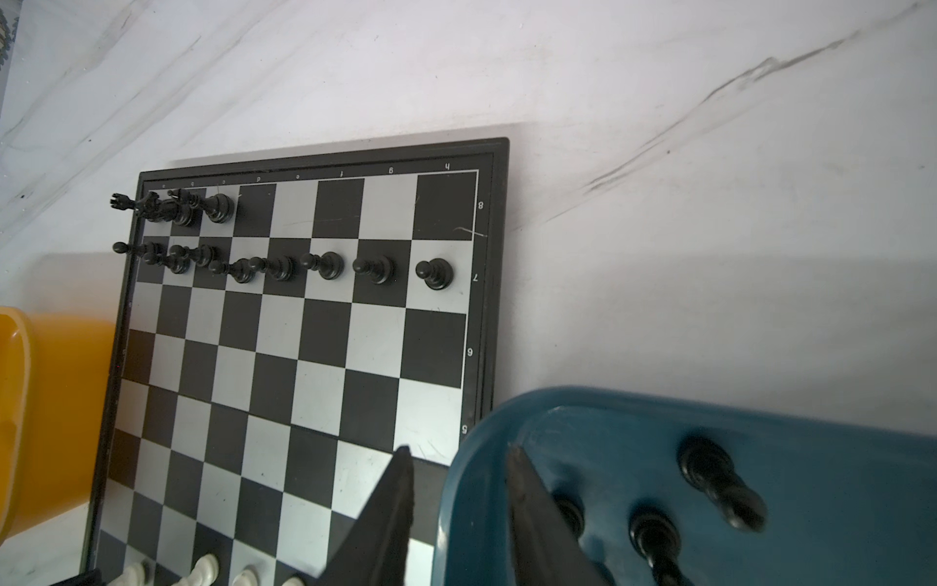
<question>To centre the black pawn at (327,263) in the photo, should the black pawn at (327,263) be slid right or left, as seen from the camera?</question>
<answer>Right.</answer>
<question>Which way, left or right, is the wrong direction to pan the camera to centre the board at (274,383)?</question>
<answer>Right.</answer>
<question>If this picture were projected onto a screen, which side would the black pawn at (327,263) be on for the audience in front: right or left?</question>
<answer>Left.</answer>
